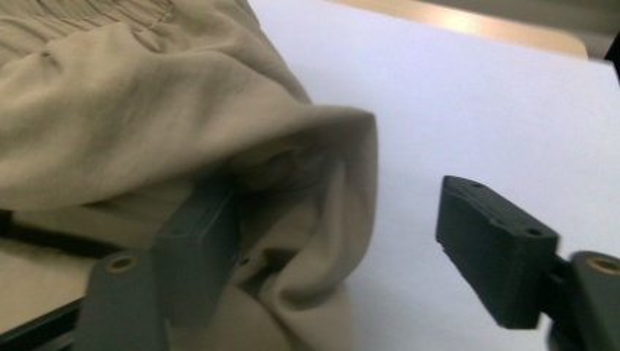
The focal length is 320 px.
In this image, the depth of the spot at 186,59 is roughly 3.4 inches.
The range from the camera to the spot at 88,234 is 4.2 inches.
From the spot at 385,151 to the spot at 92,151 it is 6.5 inches.
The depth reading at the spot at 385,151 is 8.2 inches.
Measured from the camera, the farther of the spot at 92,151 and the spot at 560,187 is the spot at 560,187.
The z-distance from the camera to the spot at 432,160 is 8.1 inches.
